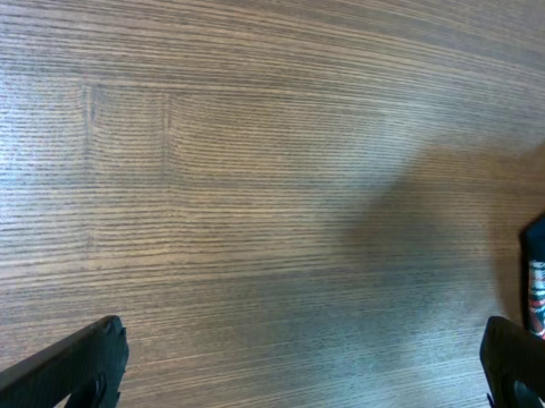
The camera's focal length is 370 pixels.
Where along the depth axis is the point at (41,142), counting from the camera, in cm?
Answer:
About 18.5 cm
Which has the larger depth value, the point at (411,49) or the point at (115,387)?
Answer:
The point at (411,49)
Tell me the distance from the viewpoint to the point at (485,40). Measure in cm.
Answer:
About 25.4 cm
